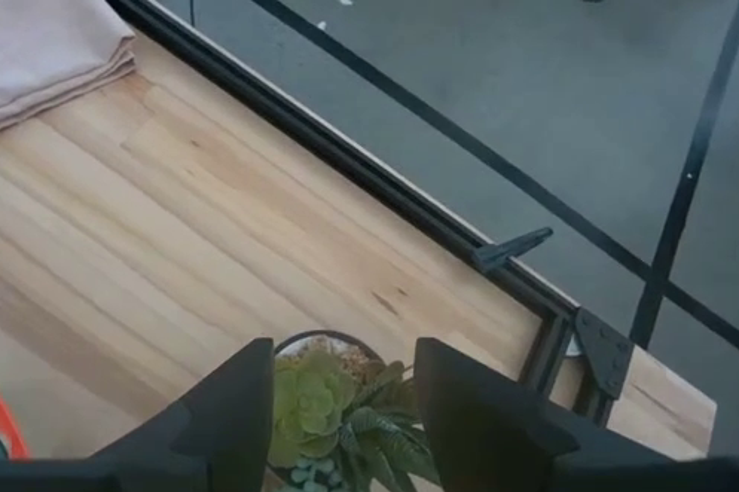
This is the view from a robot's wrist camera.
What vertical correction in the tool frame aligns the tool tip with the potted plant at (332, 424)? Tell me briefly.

Looks like 13 centimetres down.

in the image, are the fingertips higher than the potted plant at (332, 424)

Yes.

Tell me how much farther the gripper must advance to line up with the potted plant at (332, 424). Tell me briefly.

14 centimetres or so.

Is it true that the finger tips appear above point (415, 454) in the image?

Yes.

